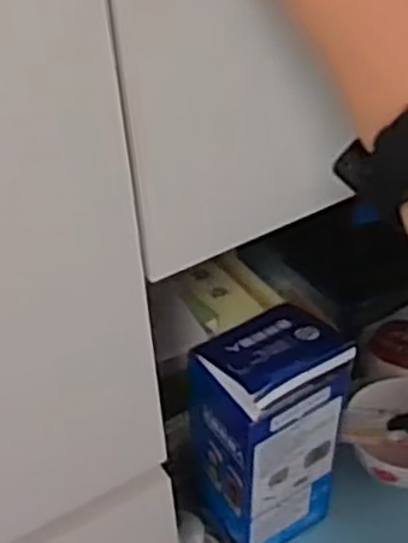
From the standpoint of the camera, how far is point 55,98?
495 millimetres

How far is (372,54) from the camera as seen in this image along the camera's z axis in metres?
0.31

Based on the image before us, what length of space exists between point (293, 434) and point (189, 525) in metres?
0.15

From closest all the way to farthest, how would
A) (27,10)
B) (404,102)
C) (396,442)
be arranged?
1. (404,102)
2. (27,10)
3. (396,442)

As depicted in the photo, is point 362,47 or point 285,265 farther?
point 285,265

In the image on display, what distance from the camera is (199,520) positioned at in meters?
0.83

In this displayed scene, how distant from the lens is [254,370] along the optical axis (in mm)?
711

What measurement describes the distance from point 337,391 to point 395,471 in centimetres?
20.1

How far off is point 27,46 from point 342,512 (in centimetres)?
61.3

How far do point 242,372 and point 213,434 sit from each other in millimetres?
96

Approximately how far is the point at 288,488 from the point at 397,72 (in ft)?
1.88

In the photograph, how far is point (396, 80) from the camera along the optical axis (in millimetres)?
300

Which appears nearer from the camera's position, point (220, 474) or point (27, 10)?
point (27, 10)

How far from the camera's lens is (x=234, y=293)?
3.018 ft

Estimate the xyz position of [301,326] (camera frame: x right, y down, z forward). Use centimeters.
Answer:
(8.8, 5.1, 74.7)

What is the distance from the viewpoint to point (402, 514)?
862 mm

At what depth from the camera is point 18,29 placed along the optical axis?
0.48m

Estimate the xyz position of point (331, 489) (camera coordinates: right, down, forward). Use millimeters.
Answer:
(135, 231, 861)

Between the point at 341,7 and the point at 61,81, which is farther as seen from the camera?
the point at 61,81

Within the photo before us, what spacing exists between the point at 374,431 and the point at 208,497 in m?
0.21

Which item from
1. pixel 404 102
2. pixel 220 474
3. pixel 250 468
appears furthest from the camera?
pixel 220 474

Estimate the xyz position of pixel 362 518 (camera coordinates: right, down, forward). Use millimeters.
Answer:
(171, 266, 874)

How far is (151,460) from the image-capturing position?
561 mm
